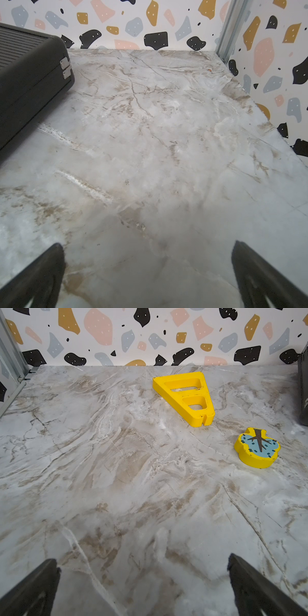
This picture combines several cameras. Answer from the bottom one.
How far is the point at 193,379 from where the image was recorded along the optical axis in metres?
0.33

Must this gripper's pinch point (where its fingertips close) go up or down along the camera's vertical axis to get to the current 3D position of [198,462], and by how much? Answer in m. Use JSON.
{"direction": "up", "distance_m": 0.052}

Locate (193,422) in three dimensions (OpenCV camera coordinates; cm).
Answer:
(5.8, -5.5, 26.6)

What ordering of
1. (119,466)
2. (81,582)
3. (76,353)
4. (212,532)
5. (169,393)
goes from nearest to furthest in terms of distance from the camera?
(81,582), (212,532), (119,466), (169,393), (76,353)

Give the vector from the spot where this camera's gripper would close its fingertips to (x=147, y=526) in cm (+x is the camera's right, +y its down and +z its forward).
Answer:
(-0.1, 0.9, 8.2)

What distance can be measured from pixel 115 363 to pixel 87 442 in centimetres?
26.2

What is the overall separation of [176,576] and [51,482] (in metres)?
0.17

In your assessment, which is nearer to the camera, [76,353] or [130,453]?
[130,453]

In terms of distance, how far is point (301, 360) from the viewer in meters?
0.36

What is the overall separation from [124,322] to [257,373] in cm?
29.5

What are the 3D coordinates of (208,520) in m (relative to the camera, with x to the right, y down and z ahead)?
(0.056, 0.057, 0.183)

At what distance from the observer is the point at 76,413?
284 millimetres

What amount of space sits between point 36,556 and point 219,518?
0.602 feet

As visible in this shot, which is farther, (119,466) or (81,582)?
(119,466)

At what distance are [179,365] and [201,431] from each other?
20.6cm

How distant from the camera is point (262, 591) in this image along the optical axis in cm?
6.9

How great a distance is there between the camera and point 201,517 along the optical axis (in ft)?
0.60

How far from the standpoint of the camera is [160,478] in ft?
0.70

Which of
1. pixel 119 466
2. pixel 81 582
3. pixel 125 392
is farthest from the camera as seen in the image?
pixel 125 392

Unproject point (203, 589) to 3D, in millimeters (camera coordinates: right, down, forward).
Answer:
(42, 101, 145)

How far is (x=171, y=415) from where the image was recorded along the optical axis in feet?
0.94

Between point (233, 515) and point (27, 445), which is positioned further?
point (27, 445)

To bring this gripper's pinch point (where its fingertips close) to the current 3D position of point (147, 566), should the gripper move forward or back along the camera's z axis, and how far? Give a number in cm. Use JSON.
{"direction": "forward", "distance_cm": 6.0}

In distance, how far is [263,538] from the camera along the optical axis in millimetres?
173

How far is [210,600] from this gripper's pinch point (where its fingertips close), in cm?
8.8

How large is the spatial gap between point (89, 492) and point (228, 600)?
0.537 feet

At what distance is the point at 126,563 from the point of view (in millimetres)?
154
